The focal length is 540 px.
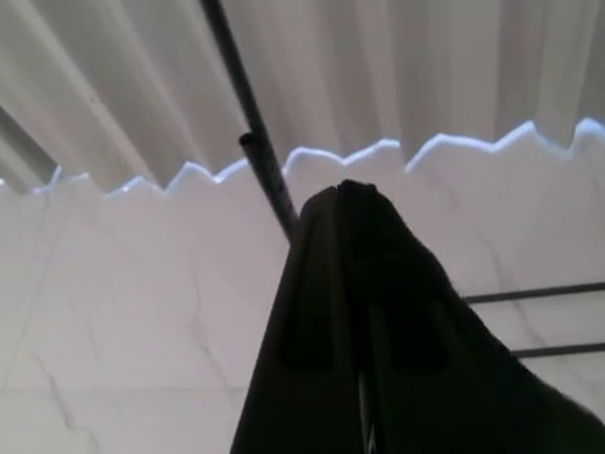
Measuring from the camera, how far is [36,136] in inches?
63.81

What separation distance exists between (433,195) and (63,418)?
113.4cm

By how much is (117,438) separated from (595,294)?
1186 mm

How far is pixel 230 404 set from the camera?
126.3 centimetres

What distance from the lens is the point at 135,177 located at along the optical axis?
1.722 meters

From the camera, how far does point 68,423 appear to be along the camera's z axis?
1.332 m

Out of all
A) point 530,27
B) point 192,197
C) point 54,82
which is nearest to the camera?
point 530,27

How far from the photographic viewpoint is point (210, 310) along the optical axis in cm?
142.3

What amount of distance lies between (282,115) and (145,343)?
0.723 metres

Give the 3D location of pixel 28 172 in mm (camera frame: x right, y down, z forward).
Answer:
(-912, -180, 1750)

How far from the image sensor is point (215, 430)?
1.245m

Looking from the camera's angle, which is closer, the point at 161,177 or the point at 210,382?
the point at 210,382

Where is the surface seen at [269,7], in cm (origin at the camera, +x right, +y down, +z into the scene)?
(-7.3, -49.7, 119.0)

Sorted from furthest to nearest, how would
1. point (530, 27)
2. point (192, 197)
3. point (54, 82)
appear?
1. point (192, 197)
2. point (54, 82)
3. point (530, 27)

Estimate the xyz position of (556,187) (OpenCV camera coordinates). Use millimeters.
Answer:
(668, -103, 1394)

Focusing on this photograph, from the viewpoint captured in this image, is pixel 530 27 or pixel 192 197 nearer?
pixel 530 27

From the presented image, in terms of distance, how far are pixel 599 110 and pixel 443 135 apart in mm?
403

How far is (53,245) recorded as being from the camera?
165.6 cm

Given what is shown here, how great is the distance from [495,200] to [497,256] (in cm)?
16.6

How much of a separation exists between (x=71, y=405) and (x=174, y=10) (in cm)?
101.5

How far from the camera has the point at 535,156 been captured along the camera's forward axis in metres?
1.455

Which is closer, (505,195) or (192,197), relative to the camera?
(505,195)

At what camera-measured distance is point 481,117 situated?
143.8 cm
